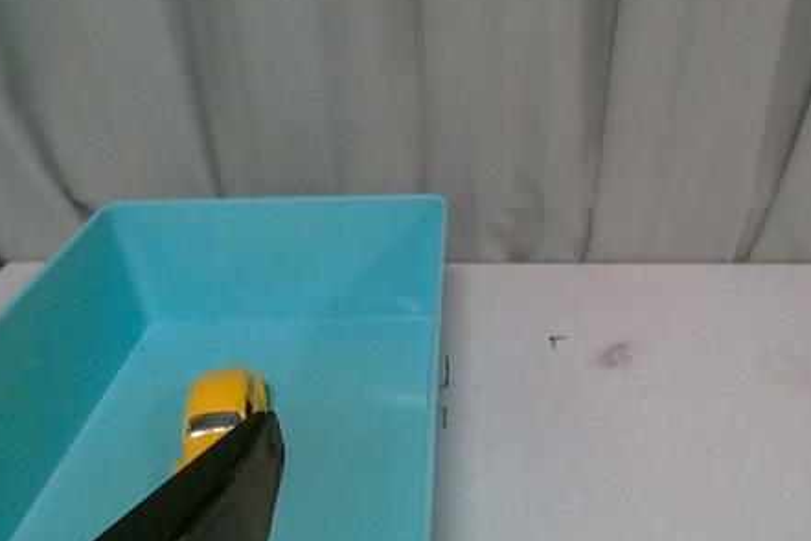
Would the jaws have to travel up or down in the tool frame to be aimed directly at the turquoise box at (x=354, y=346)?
down
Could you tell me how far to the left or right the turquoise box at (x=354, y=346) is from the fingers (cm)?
11 centimeters left
